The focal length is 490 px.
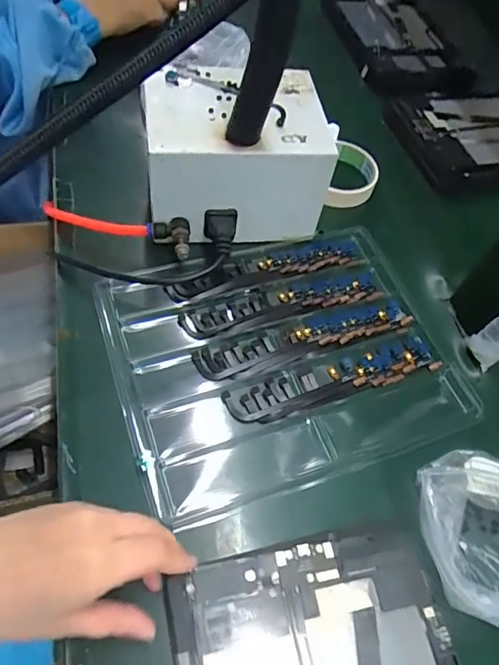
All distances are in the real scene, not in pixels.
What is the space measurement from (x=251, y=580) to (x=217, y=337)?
0.616 ft

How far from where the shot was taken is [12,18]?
0.550m

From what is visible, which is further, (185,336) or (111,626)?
(185,336)

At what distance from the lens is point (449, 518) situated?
0.335 m

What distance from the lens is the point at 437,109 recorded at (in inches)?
24.15

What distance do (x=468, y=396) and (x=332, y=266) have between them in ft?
0.555

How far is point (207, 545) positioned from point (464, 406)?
9.23 inches

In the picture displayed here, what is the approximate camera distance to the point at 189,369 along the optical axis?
400 millimetres

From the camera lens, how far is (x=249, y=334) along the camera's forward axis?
0.414 metres

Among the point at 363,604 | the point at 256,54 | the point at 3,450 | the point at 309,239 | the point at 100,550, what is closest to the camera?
the point at 100,550

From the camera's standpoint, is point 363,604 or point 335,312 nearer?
point 363,604

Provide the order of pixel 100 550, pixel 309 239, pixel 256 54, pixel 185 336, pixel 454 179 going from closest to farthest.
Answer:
1. pixel 100 550
2. pixel 256 54
3. pixel 185 336
4. pixel 309 239
5. pixel 454 179

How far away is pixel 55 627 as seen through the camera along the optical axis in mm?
250

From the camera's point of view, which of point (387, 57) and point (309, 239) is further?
point (387, 57)

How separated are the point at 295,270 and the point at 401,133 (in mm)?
278

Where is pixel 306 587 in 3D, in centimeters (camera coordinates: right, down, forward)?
(3.5, 15.4, 29.4)

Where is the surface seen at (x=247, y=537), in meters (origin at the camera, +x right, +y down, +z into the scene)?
(-0.001, 0.139, 0.330)

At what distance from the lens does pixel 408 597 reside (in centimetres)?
29.8

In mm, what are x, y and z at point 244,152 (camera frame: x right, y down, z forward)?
(-4, -148, 398)

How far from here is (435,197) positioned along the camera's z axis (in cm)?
55.9

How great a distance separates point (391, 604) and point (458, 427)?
0.156 metres

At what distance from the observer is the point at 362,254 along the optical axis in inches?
18.89

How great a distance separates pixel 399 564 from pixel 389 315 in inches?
8.44
